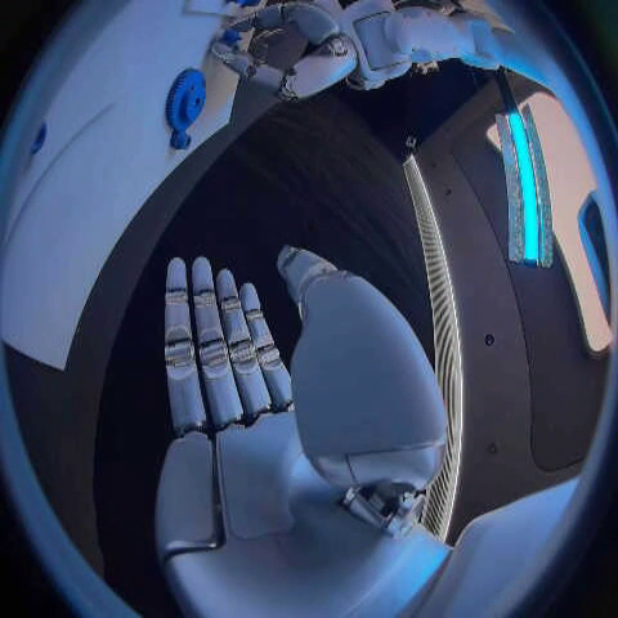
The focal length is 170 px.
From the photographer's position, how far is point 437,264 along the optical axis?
164.4 centimetres

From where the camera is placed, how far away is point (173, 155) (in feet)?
0.476

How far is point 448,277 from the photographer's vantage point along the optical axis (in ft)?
4.927

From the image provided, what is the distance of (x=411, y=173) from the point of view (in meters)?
2.101

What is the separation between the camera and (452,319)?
139.2 centimetres
